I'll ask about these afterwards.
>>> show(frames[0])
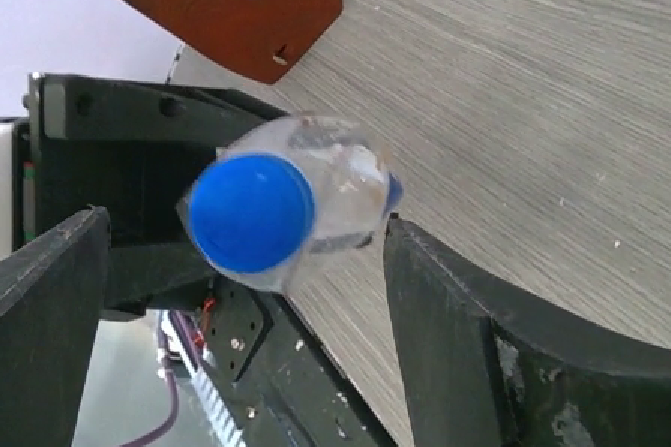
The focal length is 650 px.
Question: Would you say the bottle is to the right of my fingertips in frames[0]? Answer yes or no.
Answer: yes

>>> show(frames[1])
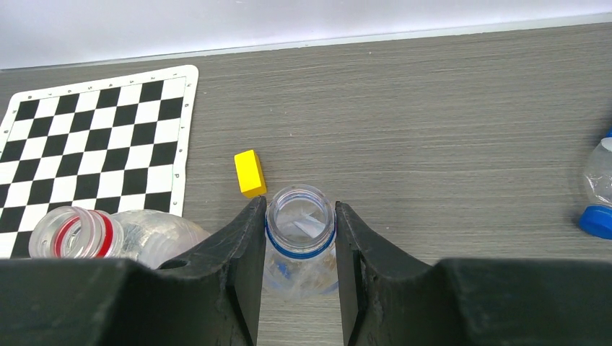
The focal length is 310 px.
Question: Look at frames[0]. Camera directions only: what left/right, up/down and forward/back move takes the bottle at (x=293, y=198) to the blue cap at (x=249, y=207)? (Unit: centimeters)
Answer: 1.0 left, 0.2 down, 0.2 forward

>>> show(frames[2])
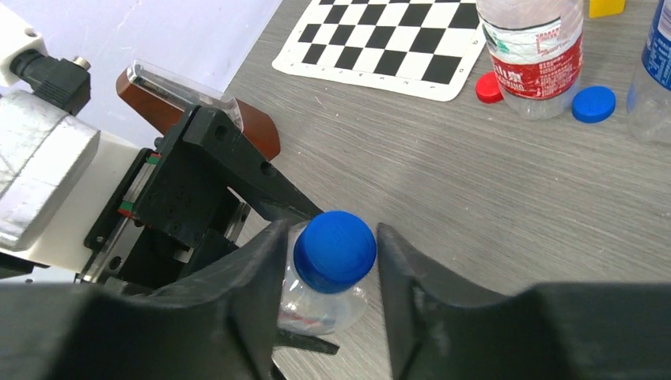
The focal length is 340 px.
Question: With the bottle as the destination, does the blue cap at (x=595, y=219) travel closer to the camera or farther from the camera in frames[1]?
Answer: closer

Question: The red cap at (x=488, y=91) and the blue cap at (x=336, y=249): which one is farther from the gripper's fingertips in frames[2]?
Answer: red cap

